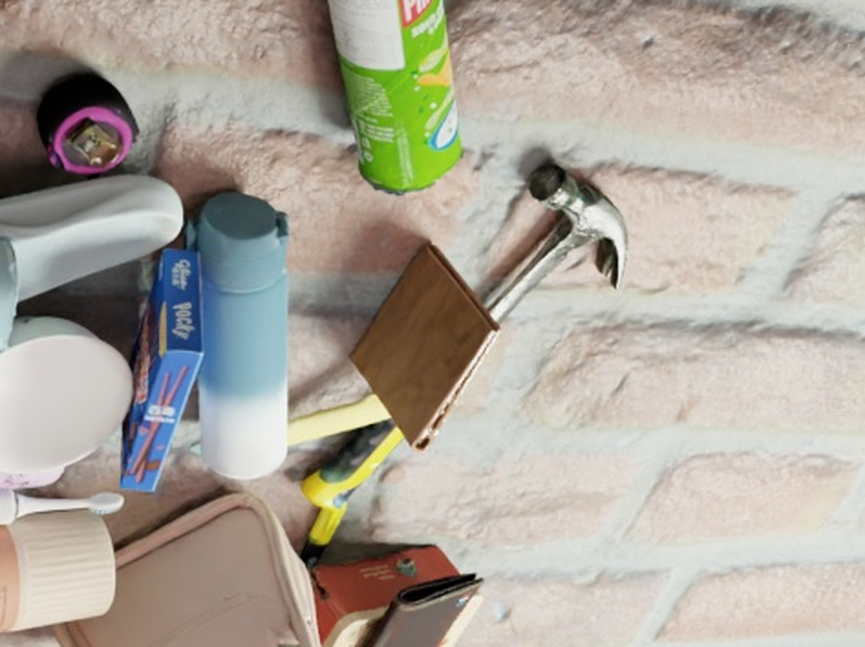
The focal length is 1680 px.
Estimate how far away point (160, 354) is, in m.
1.085
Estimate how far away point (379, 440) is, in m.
1.247
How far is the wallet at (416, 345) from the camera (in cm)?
118.9
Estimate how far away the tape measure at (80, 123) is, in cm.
100.1
